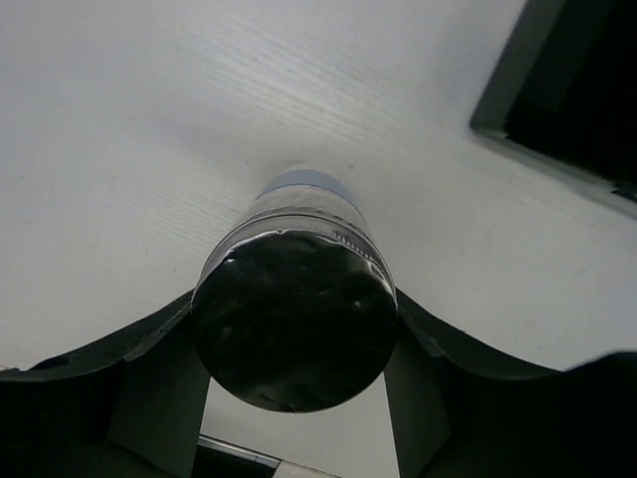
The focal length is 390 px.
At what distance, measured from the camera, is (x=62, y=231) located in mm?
289

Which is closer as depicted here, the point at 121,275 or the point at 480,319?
the point at 121,275

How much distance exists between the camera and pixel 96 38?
25.3cm

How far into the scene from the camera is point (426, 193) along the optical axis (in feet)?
0.966

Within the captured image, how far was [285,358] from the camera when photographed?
10.3 cm

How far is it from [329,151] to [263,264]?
0.202 metres

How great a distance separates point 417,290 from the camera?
317 mm

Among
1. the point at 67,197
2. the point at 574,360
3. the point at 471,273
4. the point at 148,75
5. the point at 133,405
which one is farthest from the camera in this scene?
the point at 574,360

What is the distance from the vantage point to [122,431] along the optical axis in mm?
74

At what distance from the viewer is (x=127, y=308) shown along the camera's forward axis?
1.015 feet

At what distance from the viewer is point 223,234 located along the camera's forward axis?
0.971 feet

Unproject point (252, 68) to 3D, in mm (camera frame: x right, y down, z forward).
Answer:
(-42, -120, 263)

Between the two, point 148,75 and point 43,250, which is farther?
point 43,250

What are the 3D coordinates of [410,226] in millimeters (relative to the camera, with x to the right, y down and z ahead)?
(74, -14, 302)

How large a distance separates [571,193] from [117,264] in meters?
0.357

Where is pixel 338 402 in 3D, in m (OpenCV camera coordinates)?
(0.007, 0.044, 0.109)

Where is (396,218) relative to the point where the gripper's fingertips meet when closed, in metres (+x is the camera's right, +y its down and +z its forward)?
(0.069, -0.037, 0.150)

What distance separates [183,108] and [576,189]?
30.1 centimetres

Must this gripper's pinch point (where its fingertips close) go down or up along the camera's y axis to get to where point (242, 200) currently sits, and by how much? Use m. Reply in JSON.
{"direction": "up", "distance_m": 0.050}

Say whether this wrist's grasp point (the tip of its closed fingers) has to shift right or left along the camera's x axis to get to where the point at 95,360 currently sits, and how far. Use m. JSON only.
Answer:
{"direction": "left", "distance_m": 0.036}

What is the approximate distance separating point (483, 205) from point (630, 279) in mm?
151

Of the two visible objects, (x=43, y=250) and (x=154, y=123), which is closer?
(x=154, y=123)

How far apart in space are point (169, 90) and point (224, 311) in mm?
220

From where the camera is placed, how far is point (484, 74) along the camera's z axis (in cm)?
27.2

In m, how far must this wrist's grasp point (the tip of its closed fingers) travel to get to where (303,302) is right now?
0.052

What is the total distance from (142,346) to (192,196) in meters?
0.216

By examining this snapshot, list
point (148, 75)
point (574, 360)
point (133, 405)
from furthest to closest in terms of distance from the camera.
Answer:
point (574, 360), point (148, 75), point (133, 405)
